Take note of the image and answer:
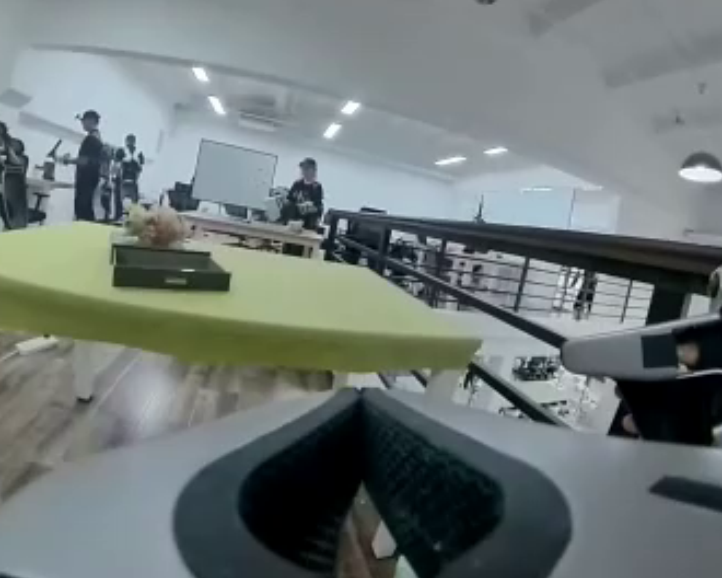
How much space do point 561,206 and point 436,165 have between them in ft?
7.751

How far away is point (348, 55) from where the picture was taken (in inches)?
103.05

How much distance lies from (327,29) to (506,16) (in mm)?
2025

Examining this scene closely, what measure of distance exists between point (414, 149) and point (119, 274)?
5.811 m

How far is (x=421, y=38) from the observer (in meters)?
2.713

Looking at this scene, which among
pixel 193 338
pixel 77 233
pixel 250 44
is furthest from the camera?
pixel 250 44

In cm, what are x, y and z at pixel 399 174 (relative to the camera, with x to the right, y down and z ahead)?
(70.9, -207.9, 572.8)

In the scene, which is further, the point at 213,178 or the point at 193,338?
the point at 213,178

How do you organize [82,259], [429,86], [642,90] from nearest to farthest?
[82,259], [429,86], [642,90]

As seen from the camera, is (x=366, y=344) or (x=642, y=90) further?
(x=642, y=90)

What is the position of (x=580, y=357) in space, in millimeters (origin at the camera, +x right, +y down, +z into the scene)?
(133, 46, 184)

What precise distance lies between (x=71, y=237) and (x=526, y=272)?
4.084 meters

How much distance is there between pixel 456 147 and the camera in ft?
17.532

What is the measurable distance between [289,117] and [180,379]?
5185 mm

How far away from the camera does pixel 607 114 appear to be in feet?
11.465

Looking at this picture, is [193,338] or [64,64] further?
[64,64]

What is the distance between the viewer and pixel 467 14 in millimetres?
2738

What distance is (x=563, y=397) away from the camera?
174.35 inches

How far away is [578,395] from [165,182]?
766.1 cm

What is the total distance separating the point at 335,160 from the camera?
5663 millimetres

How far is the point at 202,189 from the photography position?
406.4 cm

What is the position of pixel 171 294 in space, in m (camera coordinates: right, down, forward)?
(-0.344, 0.018, 0.558)

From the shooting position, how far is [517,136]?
326.5 centimetres
